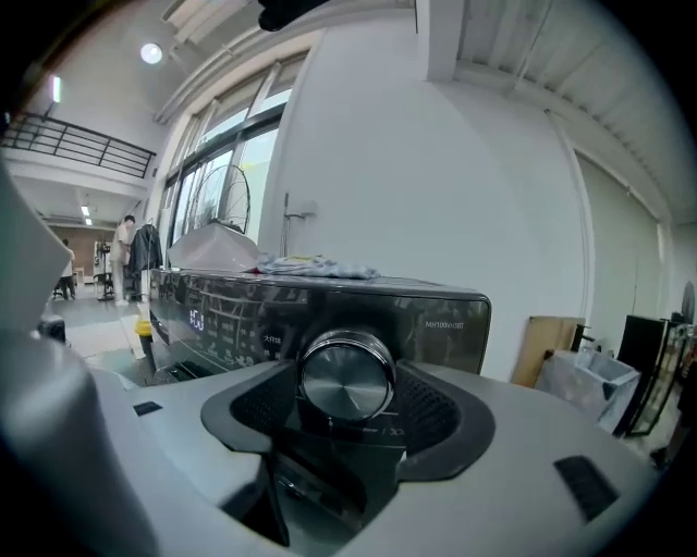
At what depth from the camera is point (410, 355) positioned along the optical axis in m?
0.101

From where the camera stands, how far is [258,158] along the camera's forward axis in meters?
1.354

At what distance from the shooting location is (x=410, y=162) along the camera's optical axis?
764 millimetres

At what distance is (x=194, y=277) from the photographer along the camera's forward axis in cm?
14.7

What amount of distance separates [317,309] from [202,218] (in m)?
2.464

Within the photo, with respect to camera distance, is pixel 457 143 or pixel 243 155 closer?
pixel 457 143

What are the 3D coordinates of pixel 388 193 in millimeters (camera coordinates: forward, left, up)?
(803, -218, 449)

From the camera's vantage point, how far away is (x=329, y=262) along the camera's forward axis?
279 mm

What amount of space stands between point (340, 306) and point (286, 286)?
0.043m

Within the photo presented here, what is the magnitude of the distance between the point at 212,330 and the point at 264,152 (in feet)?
6.306

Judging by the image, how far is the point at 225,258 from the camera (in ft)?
0.840

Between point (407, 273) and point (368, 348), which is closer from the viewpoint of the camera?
point (368, 348)

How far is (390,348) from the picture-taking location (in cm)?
10.4

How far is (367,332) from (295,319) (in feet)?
0.173

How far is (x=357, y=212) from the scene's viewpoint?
2.778 feet

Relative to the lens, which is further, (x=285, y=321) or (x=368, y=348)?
(x=285, y=321)

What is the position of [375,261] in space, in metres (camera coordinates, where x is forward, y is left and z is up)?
(0.835, -0.144, 0.084)

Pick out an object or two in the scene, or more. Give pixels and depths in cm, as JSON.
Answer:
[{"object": "dial", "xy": [346, 380], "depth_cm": 9.1}]
